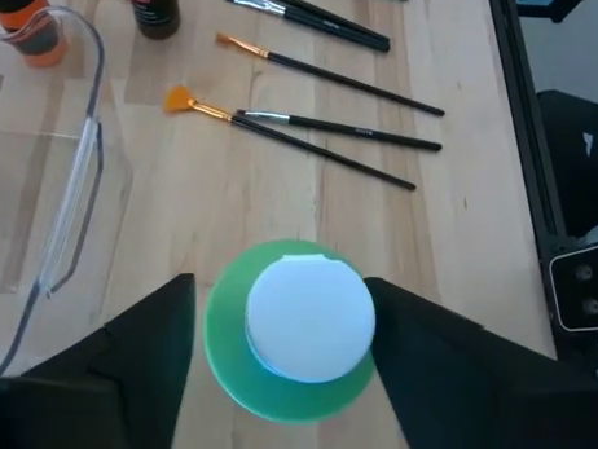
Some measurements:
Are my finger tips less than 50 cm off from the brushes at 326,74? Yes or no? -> Yes
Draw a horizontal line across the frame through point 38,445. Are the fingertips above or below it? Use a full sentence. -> The fingertips appear above point 38,445 in the frame.
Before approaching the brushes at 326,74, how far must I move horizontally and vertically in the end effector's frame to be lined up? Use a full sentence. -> The in-plane displacement from the gripper axis to the brushes at 326,74 amounts to 5.0 cm to the right and 5.1 cm up.
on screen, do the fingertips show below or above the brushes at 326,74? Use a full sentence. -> In the image, the fingertips are below the brushes at 326,74.
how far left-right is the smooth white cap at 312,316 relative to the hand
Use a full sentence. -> Relative to the jaws, the side-to-side position of the smooth white cap at 312,316 is 0.5 cm to the right.
